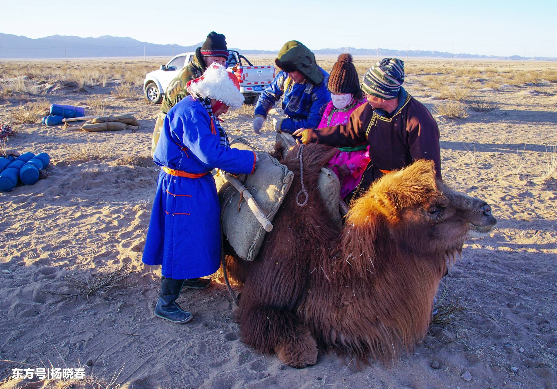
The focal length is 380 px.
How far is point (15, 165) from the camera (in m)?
6.438
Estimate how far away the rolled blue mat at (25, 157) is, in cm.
685.5
